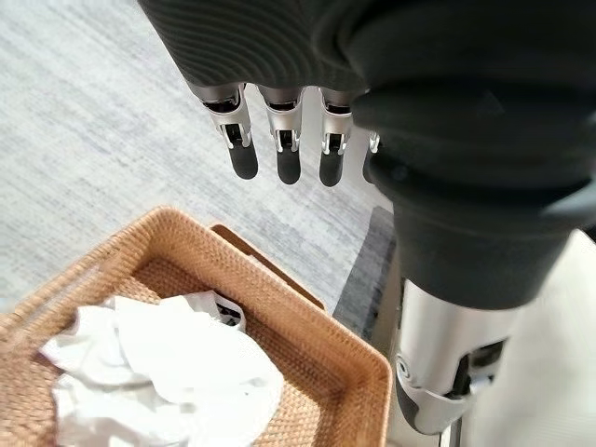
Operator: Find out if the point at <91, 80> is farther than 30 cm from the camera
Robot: Yep.
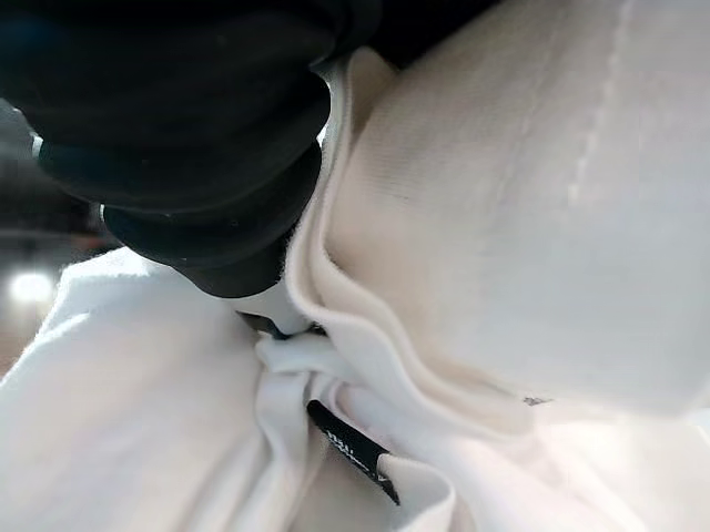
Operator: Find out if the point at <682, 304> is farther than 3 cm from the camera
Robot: Yep.
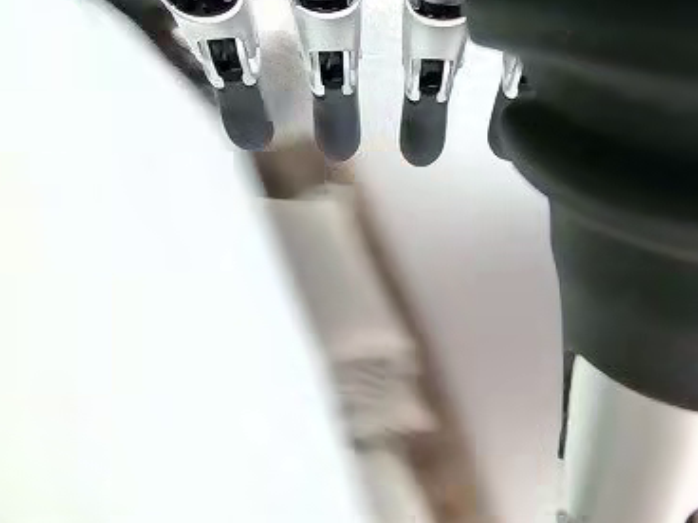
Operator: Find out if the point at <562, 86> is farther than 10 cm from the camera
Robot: Nope.
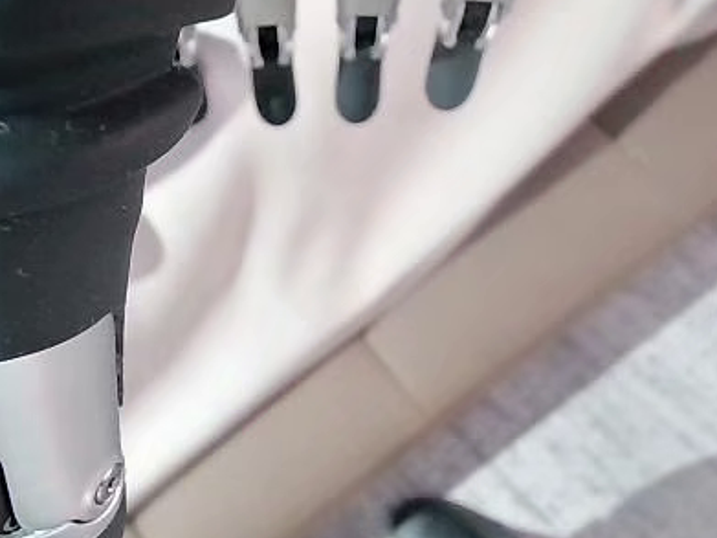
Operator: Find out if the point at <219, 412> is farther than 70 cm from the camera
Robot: Nope.
